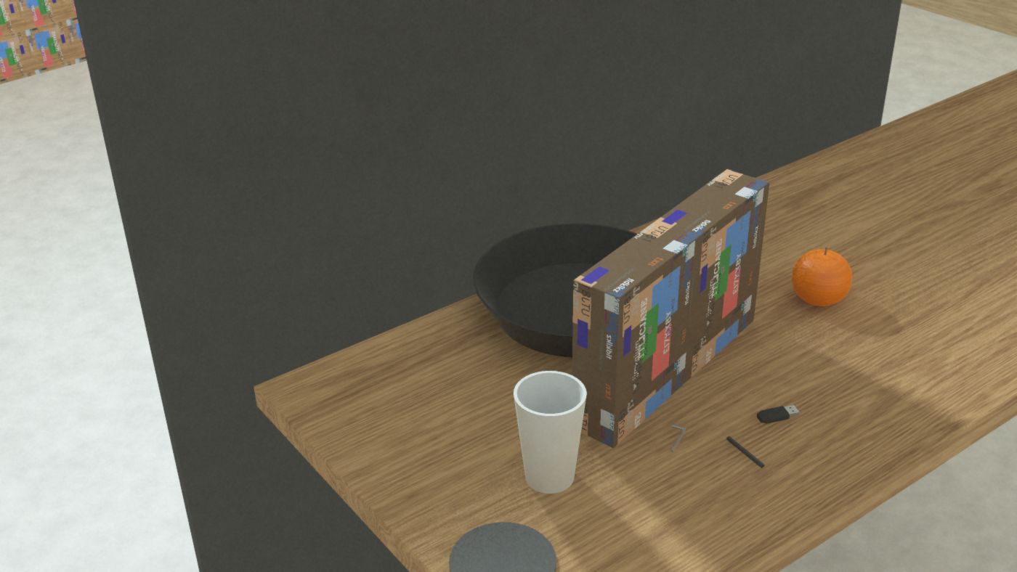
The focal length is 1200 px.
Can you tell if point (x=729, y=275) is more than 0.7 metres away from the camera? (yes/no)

yes

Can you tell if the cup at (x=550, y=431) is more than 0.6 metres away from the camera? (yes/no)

yes

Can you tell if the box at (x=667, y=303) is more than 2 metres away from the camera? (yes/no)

no

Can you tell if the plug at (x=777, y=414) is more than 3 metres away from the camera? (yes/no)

no

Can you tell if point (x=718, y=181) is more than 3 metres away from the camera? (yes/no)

no

